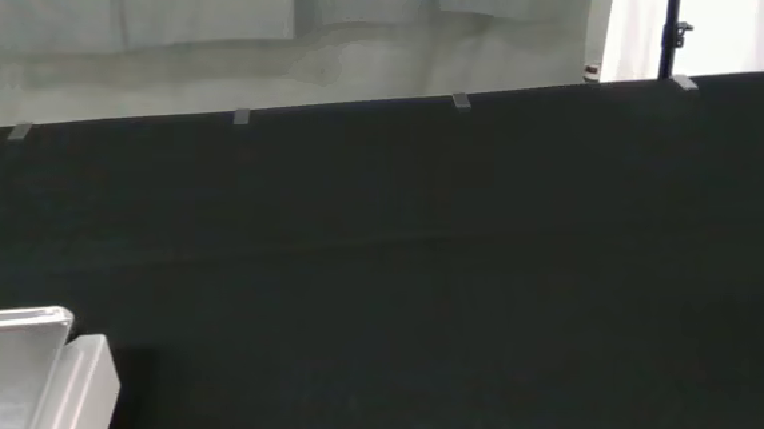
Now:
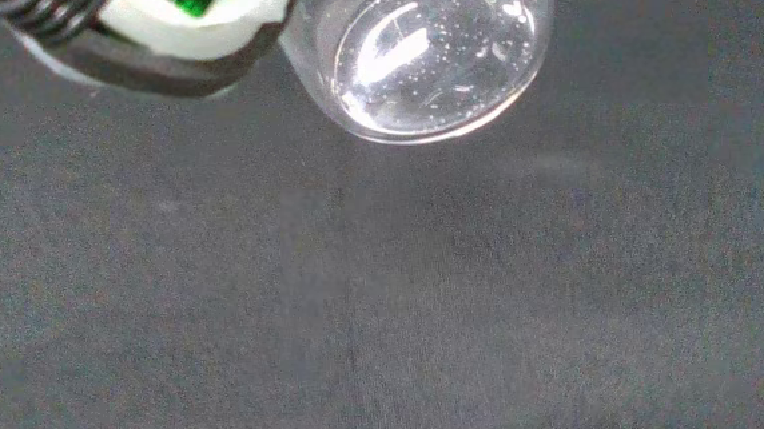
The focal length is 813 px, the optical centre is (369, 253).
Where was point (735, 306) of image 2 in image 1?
out of view
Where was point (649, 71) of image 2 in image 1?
out of view
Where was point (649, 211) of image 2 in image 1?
out of view
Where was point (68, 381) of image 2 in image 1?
out of view
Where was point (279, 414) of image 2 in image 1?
out of view
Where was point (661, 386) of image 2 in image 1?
out of view
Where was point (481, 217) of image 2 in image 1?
out of view
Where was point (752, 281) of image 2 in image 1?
out of view
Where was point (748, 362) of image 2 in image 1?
out of view
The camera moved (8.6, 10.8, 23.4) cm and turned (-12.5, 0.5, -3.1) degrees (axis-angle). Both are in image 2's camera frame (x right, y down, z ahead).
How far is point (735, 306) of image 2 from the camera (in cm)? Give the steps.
Same point in image 1: out of view, so can't triangulate
Estimated depth: about 21.7 cm
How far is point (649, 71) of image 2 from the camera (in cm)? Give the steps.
Same point in image 1: out of view, so can't triangulate
Estimated depth: about 29.0 cm
